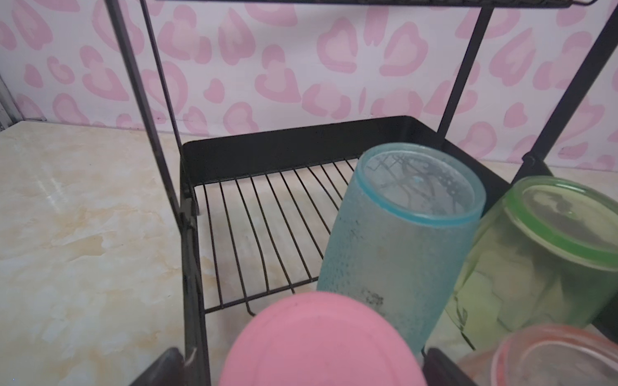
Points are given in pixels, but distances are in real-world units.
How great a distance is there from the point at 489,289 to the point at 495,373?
9.2 cm

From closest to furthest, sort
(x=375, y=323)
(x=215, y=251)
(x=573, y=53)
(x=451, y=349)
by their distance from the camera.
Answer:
(x=375, y=323) < (x=451, y=349) < (x=215, y=251) < (x=573, y=53)

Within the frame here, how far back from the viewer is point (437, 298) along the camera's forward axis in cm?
13.8

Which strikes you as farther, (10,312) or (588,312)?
(10,312)

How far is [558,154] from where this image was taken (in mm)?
460

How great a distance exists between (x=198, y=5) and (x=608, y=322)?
0.51 metres

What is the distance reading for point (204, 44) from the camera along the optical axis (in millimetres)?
398

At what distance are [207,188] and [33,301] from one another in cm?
17.6

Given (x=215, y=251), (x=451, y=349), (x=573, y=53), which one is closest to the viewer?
(x=451, y=349)

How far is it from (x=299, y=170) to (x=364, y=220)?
238 millimetres

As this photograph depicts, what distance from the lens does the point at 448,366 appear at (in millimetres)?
81

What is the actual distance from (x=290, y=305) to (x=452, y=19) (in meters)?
0.41

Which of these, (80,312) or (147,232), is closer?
(80,312)

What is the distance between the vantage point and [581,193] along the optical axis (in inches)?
6.78

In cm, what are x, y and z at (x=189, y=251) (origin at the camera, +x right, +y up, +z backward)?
(-6.3, -2.9, -14.2)

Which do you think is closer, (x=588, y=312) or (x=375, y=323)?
(x=375, y=323)

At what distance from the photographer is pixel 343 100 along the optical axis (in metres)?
0.43

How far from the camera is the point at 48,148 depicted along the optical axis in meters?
0.38

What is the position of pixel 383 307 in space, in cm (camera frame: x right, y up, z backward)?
(3.6, -5.3, -13.6)

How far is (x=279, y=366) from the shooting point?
0.07m

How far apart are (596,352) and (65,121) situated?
0.67m

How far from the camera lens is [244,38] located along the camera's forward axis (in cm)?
39.2

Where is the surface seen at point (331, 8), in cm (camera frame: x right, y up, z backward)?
(2.8, 22.2, -36.9)
